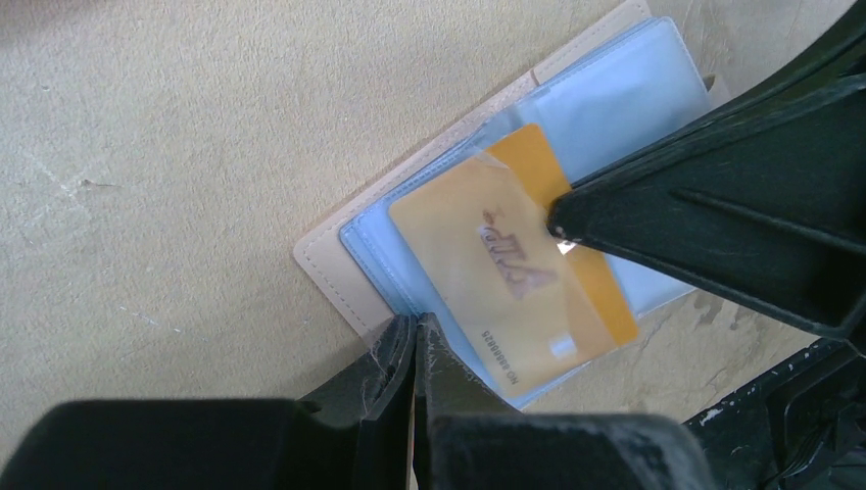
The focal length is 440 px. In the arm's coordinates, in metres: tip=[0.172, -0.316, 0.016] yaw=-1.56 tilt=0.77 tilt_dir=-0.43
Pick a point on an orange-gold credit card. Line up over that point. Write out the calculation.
Orange-gold credit card: pixel (511, 277)
Where the gripper would land: (409, 317)
Offset right in the image ≈ 0.030 m
Offset up in the image ≈ 0.017 m
Image right, in the arm's axes = (cos(yaw), sin(yaw)) = (cos(-1.56), sin(-1.56)) = (0.011, -1.000)
Image up, in the arm's axes = (-sin(yaw), cos(yaw)) = (1.000, 0.011)
Move = offset right × image right + offset up × image up = 0.030 × (0.011, -1.000) + 0.017 × (1.000, 0.011) = (0.017, -0.030) m
New position = tip + move = (0.172, -0.316) + (0.017, -0.030) = (0.189, -0.346) m
Length of the move = √(0.017² + (-0.030)²) = 0.034 m
Already lined up (within 0.02 m)? 0.034 ≥ 0.02, so no
